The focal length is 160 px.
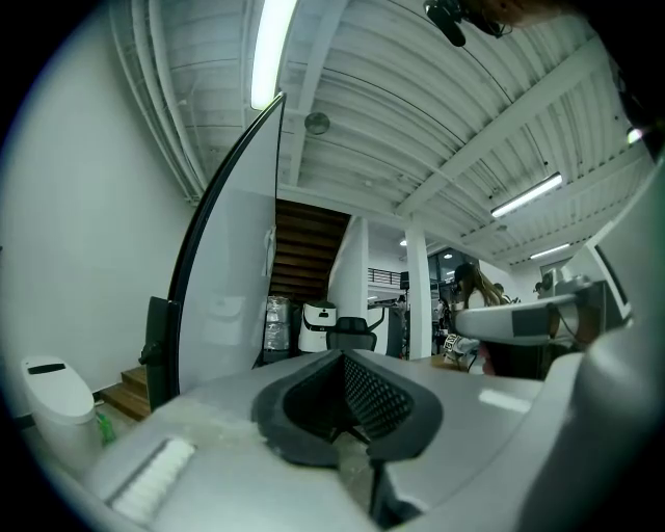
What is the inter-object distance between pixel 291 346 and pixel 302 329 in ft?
1.173

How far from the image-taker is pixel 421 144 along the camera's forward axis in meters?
1.339

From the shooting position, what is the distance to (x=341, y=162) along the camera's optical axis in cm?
170.8

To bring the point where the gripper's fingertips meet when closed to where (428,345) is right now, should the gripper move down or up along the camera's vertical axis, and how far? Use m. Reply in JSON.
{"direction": "down", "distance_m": 1.035}

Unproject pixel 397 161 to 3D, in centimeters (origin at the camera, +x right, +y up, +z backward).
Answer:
(75.2, 129.7, -161.1)

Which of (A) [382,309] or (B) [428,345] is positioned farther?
(A) [382,309]

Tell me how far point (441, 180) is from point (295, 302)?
3.375 m

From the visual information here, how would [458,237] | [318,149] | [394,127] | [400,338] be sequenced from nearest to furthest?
[394,127], [318,149], [400,338], [458,237]

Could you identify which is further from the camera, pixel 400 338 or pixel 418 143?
pixel 400 338

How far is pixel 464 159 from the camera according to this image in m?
1.210

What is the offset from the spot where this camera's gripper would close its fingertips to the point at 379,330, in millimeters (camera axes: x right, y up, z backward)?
(667, -898, -2132)

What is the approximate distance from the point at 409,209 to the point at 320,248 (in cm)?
173.7

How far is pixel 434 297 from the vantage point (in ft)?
23.214

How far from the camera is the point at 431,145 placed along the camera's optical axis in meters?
1.311

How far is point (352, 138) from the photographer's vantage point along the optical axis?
1.400m

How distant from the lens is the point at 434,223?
8.549ft

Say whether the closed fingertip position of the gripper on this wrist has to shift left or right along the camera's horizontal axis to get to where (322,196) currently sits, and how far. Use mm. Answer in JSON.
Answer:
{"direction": "left", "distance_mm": 177}

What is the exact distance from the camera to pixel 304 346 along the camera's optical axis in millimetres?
2273

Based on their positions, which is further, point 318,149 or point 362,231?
point 362,231

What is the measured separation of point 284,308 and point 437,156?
9.968 ft

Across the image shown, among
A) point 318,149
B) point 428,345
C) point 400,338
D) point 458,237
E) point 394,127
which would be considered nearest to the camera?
point 394,127

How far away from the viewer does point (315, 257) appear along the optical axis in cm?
303.3

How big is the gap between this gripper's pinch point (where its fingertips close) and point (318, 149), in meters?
2.023

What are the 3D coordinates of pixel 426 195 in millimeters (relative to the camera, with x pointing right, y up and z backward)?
(1247, 996, -1857)

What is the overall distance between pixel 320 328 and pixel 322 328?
0.113 ft

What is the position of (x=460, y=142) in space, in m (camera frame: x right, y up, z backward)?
(1.369, 1.374, -1.153)

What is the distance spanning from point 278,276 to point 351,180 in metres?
2.336
